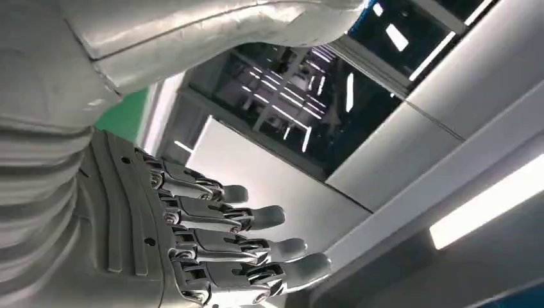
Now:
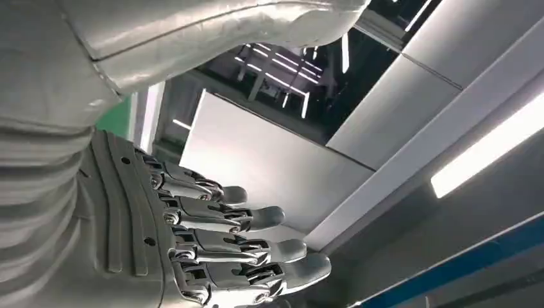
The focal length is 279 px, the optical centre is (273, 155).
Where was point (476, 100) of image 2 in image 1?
[477, 152]
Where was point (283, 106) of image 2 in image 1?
[284, 138]
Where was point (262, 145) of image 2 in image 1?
[261, 175]
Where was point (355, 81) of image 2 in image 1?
[359, 120]
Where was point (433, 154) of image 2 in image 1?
[432, 202]
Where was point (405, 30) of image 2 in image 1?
[409, 79]
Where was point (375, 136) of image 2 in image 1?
[375, 177]
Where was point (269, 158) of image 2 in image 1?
[267, 189]
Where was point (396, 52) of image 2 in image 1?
[400, 99]
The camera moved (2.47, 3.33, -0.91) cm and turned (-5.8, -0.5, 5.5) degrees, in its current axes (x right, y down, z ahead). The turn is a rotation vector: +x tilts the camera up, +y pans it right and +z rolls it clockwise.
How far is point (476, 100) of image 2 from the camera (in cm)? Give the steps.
Match in image 1: (477, 152)
Lens distortion: small
Without the rotation = (477, 152) rotated by (5.8, 0.5, -5.5) degrees = (480, 104)
Disparity in x = 480 - 476 = 4 px, too small to triangulate
Depth ≈ 231.3 cm
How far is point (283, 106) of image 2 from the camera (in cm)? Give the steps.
Match in image 1: (284, 138)
Lens distortion: small
Without the rotation = (284, 138) rotated by (5.8, 0.5, -5.5) degrees = (284, 108)
Disparity in y = 108 - 106 = 2 px, too small to triangulate
Depth ≈ 279.1 cm
